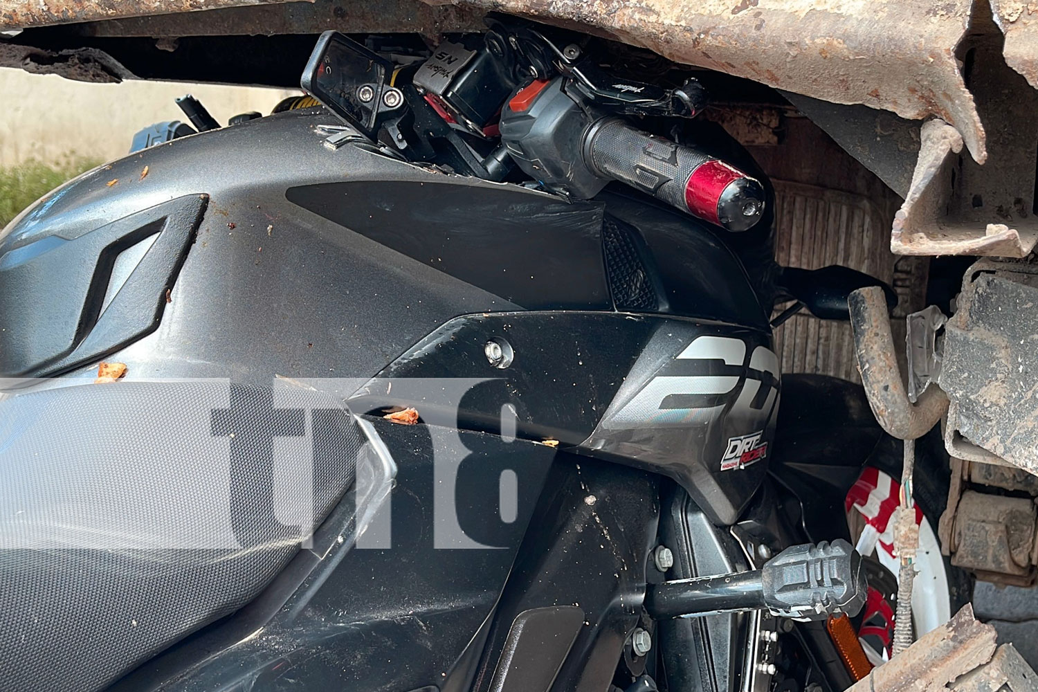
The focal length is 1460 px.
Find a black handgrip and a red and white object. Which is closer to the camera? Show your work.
Black handgrip: at (674, 174), depth ~ 105.6 cm
Red and white object: at (880, 533), depth ~ 152.3 cm
Compare the depths: 105.6 < 152.3
Closer to the camera: black handgrip
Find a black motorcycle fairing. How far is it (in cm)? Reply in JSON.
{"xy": [605, 392], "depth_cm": 113.3}
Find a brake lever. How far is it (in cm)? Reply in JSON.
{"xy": [599, 78], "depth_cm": 105.6}
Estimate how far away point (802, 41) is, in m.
0.876
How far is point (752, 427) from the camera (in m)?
1.258
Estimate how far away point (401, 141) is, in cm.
110.8
